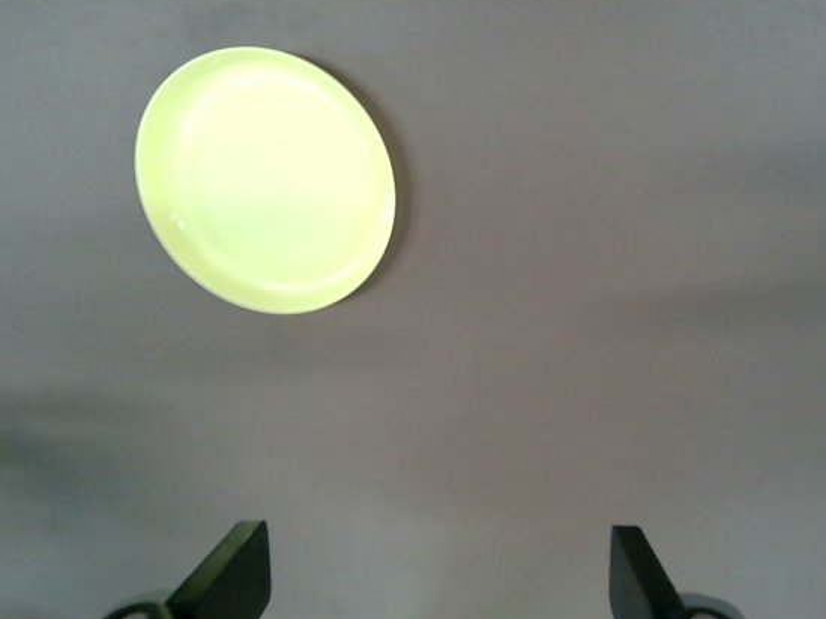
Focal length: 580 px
side offset the yellow plate at (265, 176):
14.5 cm left
Aim at the yellow plate at (265, 176) image vertical direction:
Up
